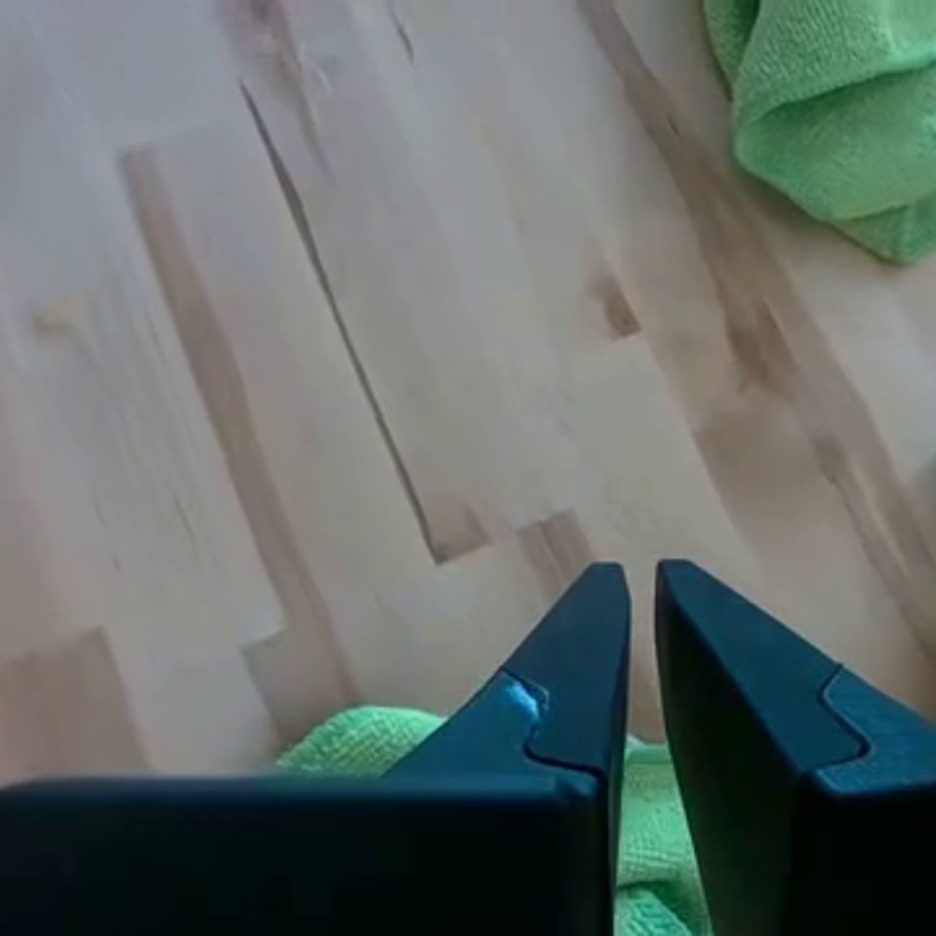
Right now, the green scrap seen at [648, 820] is 118 millimeters from the gripper tips.
